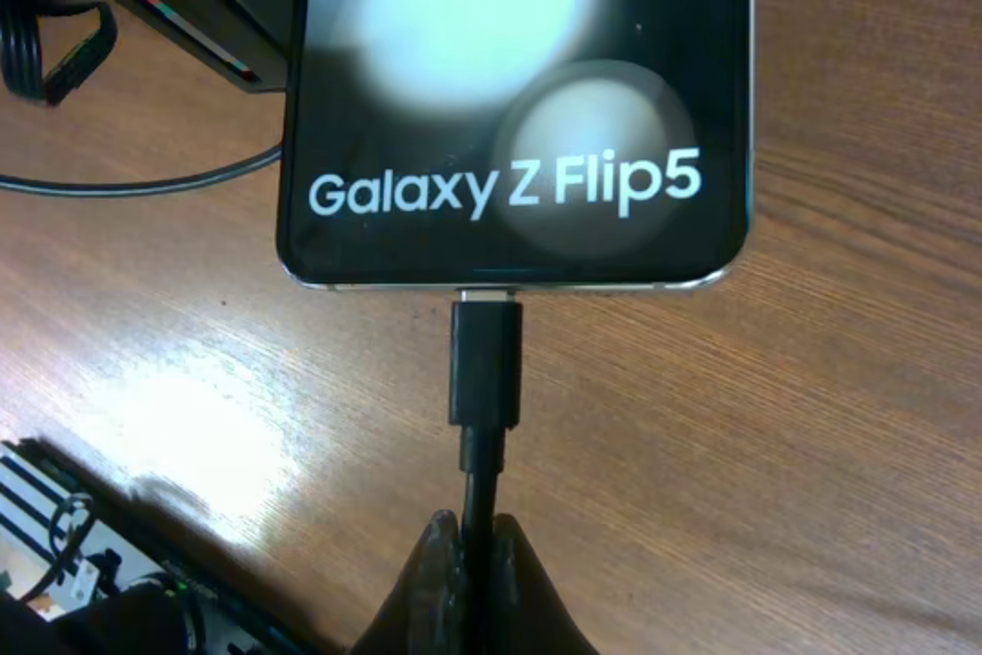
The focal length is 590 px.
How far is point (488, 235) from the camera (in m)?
0.087
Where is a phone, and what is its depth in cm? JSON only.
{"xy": [521, 130], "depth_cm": 8.7}
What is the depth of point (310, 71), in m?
0.097
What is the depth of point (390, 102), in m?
0.093
